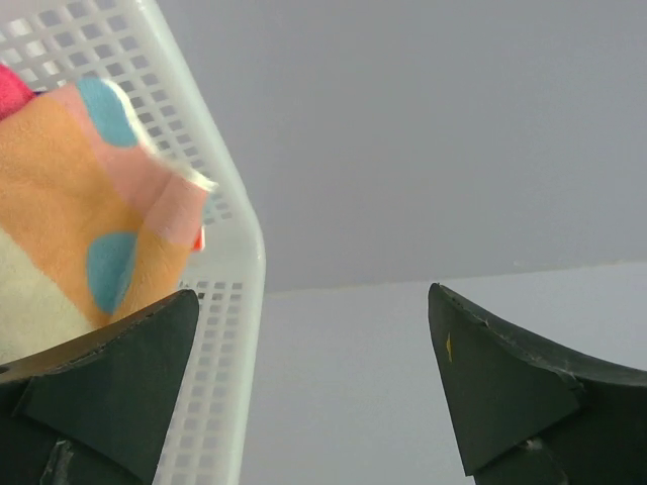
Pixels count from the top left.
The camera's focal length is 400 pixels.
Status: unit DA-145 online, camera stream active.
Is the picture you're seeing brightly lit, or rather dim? Rather dim and flat
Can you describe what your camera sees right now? A white plastic basket with a grid of holes stands on the left, holding a soft cloth patterned in orange, pink, cream and teal, with a bit of red fabric beside it. The rest of the view is a plain pale grey surface and background. Two dark gripper fingers reach in from the bottom corners.
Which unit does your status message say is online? DA-145
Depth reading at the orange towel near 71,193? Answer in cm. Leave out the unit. 19.7
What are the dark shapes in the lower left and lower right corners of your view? They are the two fingers of the gripper.
